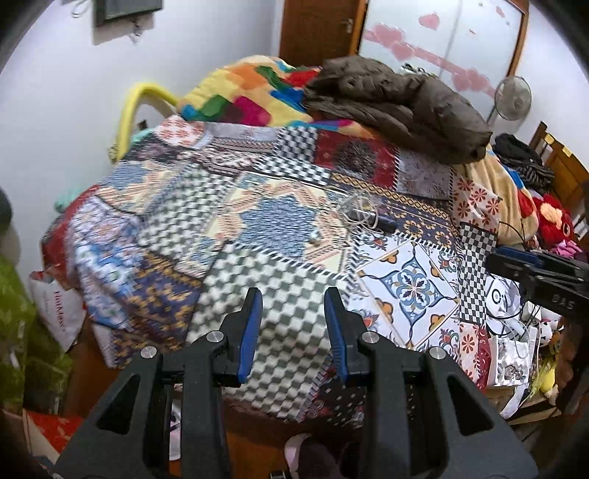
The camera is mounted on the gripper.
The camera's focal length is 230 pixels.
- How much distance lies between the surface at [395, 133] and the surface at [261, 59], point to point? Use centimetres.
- approx 65.8 cm
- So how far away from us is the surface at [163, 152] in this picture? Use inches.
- I'd say 20.2 in.
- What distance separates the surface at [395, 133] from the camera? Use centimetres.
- Estimated at 45.6 cm.
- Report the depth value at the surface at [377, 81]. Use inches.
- Close to 16.9 in.
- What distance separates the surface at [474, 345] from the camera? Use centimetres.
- Estimated at 30.7 cm.
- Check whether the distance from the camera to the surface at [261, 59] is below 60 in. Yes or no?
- Yes
